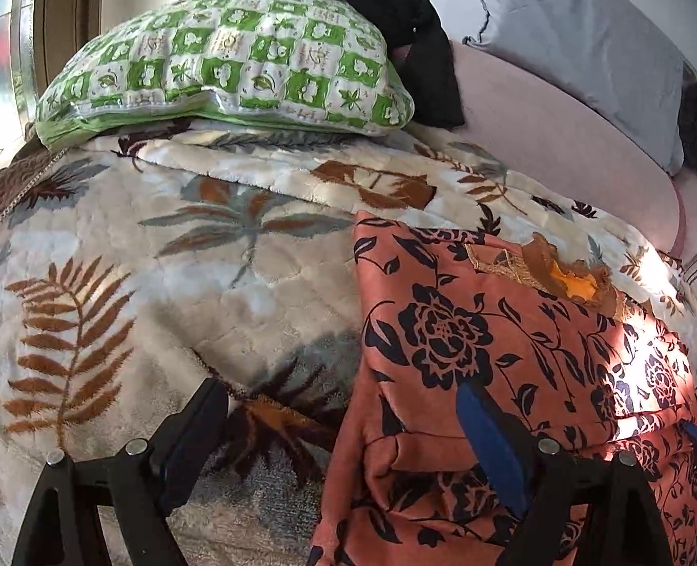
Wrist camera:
depth reading for the point at (489, 435) (inches): 3.2
extra camera distance the point at (540, 253) compared to the point at (528, 352) (inches): 3.6
the point at (128, 154) or the point at (495, 517) farther away: point at (128, 154)
the point at (401, 467) depth estimate (inches): 4.7
the point at (415, 396) depth estimate (inches): 5.8
Euclidean distance the point at (528, 352) to the point at (401, 467) (inches): 4.9
